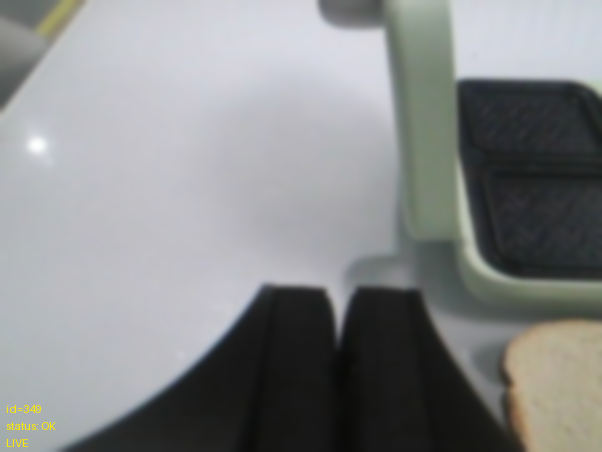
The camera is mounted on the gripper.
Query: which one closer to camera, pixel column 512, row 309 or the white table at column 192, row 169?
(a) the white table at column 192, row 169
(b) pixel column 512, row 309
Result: b
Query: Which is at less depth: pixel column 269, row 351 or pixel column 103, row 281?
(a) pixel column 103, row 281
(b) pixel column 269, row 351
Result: b
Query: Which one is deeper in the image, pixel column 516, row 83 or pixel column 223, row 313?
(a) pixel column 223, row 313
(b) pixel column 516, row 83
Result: b
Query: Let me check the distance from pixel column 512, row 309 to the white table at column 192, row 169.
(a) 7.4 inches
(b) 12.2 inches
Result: b
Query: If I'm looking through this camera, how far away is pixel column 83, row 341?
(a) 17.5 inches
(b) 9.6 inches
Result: a
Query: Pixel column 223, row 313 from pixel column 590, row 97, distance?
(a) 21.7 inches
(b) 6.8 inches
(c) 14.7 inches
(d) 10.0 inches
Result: c
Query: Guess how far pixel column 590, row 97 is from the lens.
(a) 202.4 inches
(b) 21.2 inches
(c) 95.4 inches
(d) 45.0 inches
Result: b
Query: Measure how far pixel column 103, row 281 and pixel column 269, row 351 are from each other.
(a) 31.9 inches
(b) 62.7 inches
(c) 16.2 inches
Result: c
